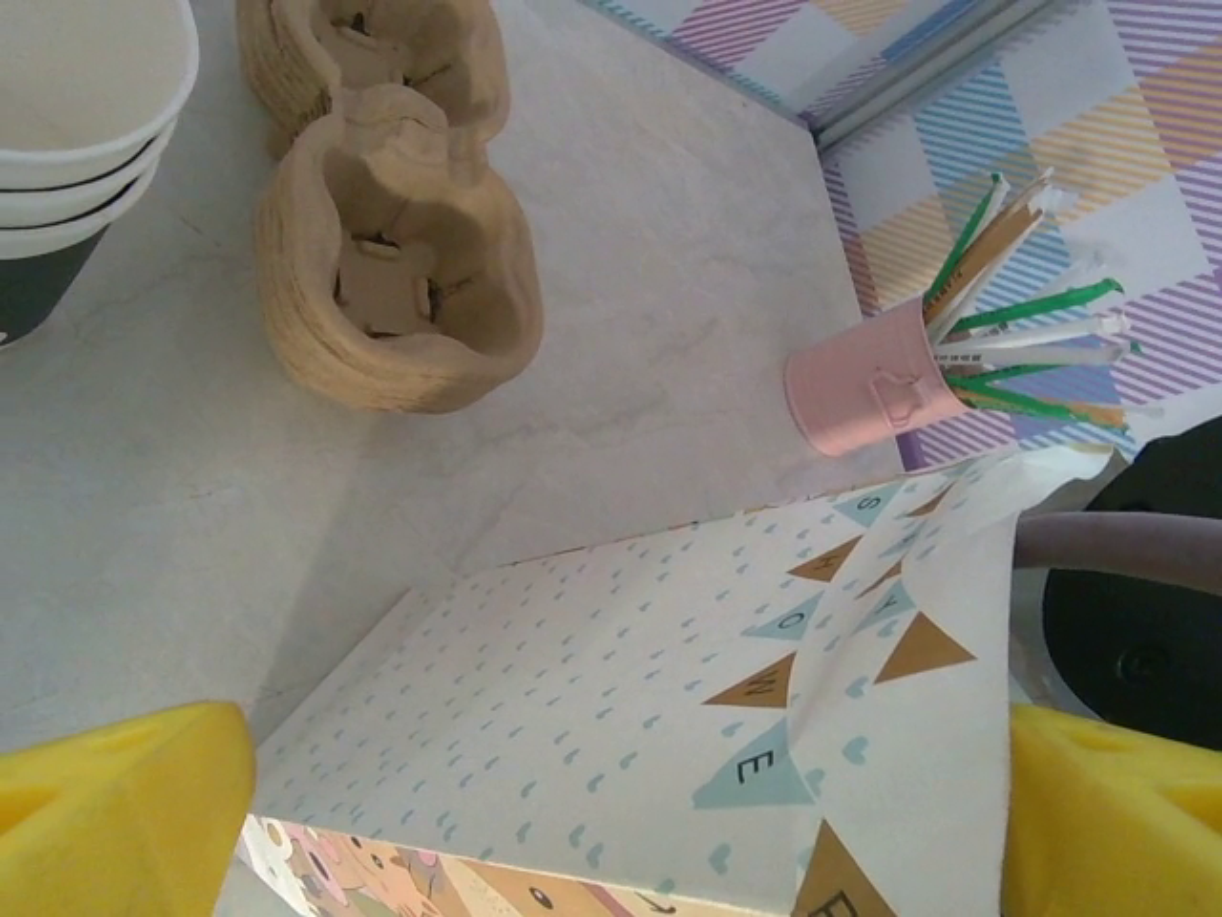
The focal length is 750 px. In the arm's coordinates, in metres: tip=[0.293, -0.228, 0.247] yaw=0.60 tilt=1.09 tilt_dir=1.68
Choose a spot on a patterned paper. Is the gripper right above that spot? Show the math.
Patterned paper: at (711, 711)
Where the gripper would land: (139, 792)
Offset right in the image: about 0.037 m
Offset up in the image: about 0.008 m
Image right, in the arm's axes = (cos(yaw), sin(yaw)) = (cos(0.60), sin(0.60)) = (0.825, 0.565)
Image up, in the arm's axes = (-sin(yaw), cos(yaw)) = (-0.565, 0.825)
Move = offset right * image right + offset up * image up = 0.037 * (0.825, 0.565) + 0.008 * (-0.565, 0.825) = (0.026, 0.028) m
Goal = tip + move = (0.293, -0.228) + (0.026, 0.028) = (0.319, -0.200) m
Length of the move = sqrt(0.026^2 + 0.028^2) = 0.038 m
Lined up (within 0.02 m)? 0.038 >= 0.02, so no
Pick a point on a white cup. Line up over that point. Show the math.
White cup: at (96, 71)
Where the gripper would land: (139, 792)
Offset right in the image: about -0.074 m
Offset up in the image: about 0.138 m
Image right, in the arm's axes = (cos(yaw), sin(yaw)) = (cos(0.60), sin(0.60)) = (0.825, 0.565)
Image up, in the arm's axes = (-sin(yaw), cos(yaw)) = (-0.565, 0.825)
Move = offset right * image right + offset up * image up = -0.074 * (0.825, 0.565) + 0.138 * (-0.565, 0.825) = (-0.139, 0.072) m
Goal = tip + move = (0.293, -0.228) + (-0.139, 0.072) = (0.154, -0.156) m
Length of the move = sqrt((-0.139)^2 + 0.072^2) = 0.157 m
Lined up before moving (within 0.02 m)? 0.157 >= 0.02, so no
